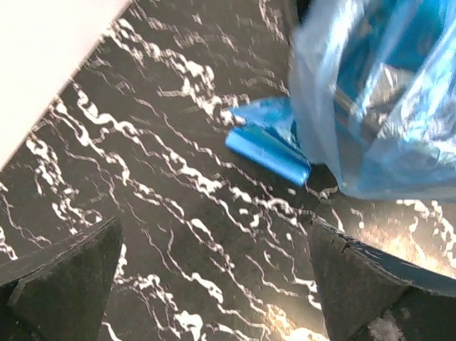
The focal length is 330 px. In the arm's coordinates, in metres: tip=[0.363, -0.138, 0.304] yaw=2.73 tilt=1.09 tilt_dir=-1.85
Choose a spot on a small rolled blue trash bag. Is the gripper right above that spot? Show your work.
Small rolled blue trash bag: at (270, 152)
Spot straight below the gripper: (268, 245)
Gap right in the picture: about 0.006 m
Gap up in the picture: about 0.116 m
Picture right, in the arm's axes = (cos(yaw), sin(yaw)) = (cos(2.73), sin(2.73)) = (-0.916, 0.400)
Picture up, in the arm's axes = (-sin(yaw), cos(yaw)) = (-0.400, -0.916)
Move = gap right * picture right + gap up * picture up = 0.006 * (-0.916, 0.400) + 0.116 * (-0.400, -0.916) = (-0.052, -0.104) m
Goal = tip + move = (0.363, -0.138) + (-0.052, -0.104) = (0.311, -0.242) m
Length of the move = sqrt((-0.052)^2 + (-0.104)^2) = 0.116 m
Lined up (within 0.02 m)? 0.116 >= 0.02, so no
